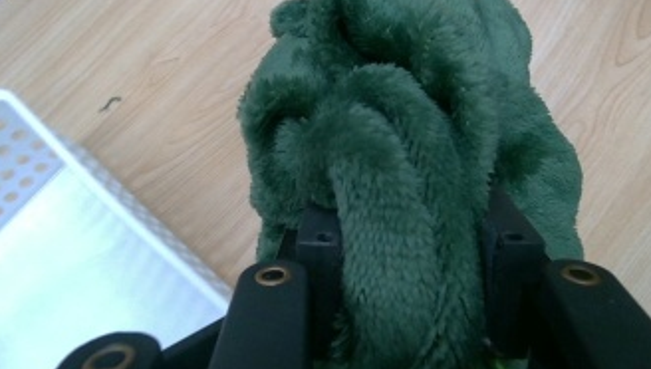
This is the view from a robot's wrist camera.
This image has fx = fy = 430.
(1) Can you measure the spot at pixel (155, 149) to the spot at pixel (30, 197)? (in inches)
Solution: 3.8 inches.
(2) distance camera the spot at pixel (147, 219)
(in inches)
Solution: 11.4 inches.
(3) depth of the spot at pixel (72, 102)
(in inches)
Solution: 14.2 inches.
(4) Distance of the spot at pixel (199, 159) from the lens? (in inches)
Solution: 12.8 inches.
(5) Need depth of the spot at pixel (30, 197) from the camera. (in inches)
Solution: 13.1 inches.
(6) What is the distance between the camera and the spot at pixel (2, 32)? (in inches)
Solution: 15.6 inches.
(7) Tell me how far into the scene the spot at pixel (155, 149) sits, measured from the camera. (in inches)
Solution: 13.1 inches.
